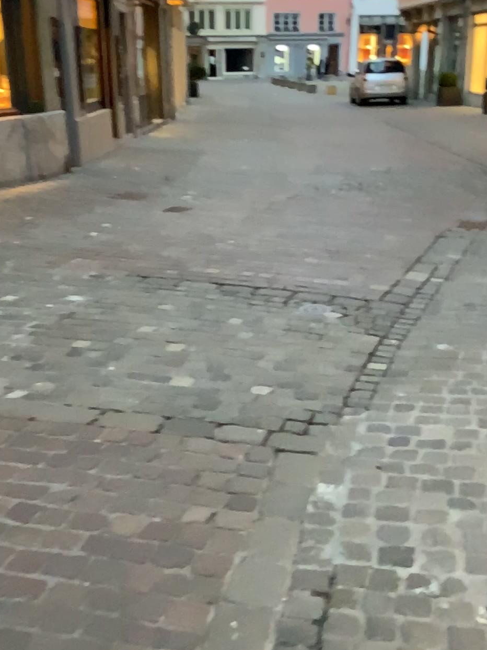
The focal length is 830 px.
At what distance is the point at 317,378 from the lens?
3617mm

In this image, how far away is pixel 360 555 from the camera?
230cm

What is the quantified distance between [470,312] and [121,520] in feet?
8.78

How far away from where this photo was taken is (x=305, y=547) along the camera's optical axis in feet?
7.72

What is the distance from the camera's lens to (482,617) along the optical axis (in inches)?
79.0

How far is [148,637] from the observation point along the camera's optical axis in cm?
197

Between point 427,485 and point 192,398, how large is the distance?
3.60ft

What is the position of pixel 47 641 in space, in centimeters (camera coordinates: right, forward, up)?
(-46, 194, -74)

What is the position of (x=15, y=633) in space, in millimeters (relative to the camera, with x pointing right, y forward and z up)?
(-543, 1964, -735)

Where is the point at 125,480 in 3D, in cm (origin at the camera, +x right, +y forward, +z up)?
(-39, 271, -51)

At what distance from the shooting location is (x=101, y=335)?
417 centimetres

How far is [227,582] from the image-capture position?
219 centimetres

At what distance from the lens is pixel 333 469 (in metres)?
2.81

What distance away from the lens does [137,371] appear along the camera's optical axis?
3.68 meters
